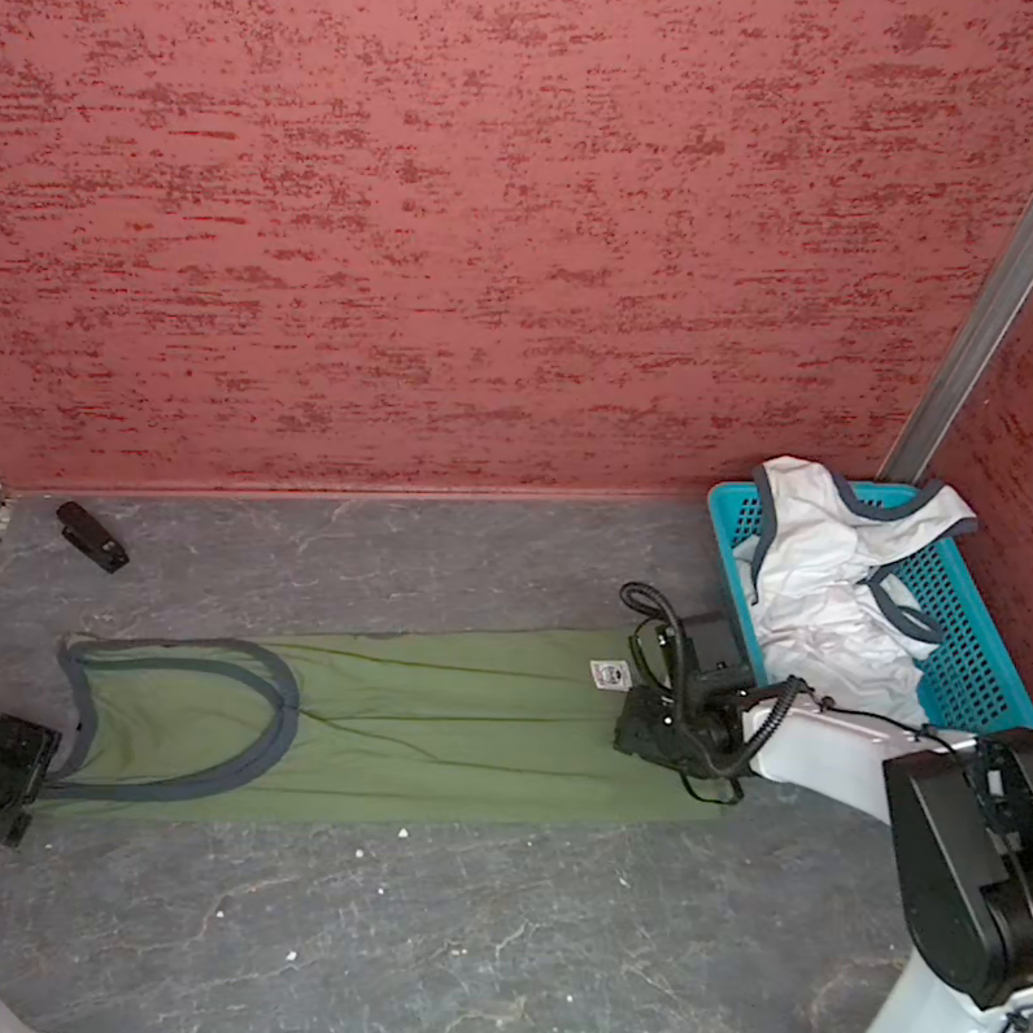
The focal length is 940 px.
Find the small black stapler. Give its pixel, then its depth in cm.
(77, 523), 117.1 cm
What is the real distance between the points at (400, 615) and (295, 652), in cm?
13.9
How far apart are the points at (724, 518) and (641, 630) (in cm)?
33.6
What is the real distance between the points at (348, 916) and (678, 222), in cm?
77.0
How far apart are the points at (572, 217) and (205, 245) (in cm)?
38.3
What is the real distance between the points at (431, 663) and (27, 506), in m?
0.582
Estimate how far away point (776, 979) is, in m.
0.862
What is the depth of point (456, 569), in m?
1.175
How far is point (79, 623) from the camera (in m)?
1.108
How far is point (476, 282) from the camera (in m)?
1.021
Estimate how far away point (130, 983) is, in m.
0.846
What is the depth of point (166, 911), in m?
0.891
